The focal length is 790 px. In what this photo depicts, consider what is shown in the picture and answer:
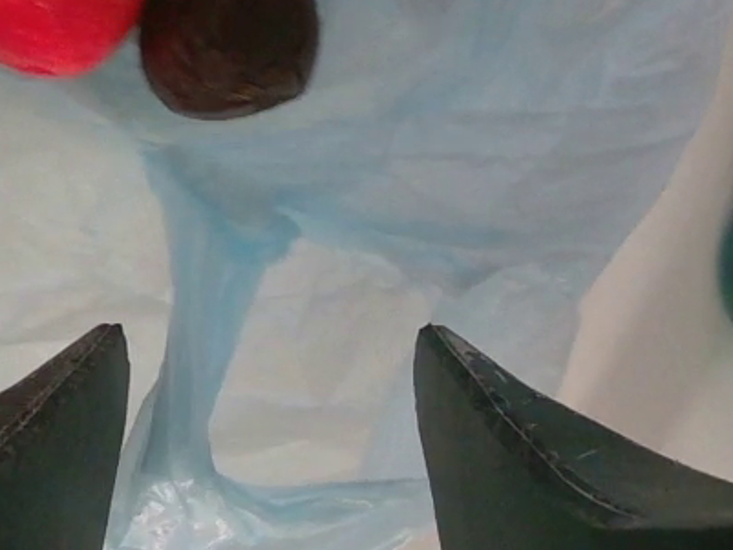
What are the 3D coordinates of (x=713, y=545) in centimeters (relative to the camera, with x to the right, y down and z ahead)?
(2.1, 1.7, 5.2)

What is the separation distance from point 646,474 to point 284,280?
22.7 cm

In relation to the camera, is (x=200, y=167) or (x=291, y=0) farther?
(x=200, y=167)

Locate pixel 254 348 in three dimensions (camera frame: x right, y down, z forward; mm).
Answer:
(-44, 28, 302)

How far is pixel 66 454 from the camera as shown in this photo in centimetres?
10.0

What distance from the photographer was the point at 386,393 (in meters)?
0.344

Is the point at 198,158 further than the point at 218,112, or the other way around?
the point at 198,158

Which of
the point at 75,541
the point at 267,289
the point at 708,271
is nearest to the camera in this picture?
the point at 75,541

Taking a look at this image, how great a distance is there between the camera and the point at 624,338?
0.417m

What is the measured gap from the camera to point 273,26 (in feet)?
0.662

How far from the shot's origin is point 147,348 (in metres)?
0.272

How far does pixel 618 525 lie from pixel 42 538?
0.064 metres

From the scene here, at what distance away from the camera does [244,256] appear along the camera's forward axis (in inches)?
11.19

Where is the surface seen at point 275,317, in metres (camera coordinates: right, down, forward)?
(-0.036, 0.016, 0.304)

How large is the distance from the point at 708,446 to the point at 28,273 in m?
0.397

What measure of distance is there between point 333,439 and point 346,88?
14.5 cm

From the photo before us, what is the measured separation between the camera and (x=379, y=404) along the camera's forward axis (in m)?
0.343

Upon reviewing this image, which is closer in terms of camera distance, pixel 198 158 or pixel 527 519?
pixel 527 519

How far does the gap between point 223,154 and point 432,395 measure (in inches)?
6.40

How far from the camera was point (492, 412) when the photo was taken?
0.339 ft

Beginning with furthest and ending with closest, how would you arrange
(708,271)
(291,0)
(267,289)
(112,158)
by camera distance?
1. (708,271)
2. (267,289)
3. (112,158)
4. (291,0)

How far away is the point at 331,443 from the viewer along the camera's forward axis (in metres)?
0.335

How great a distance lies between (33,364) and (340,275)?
0.122m
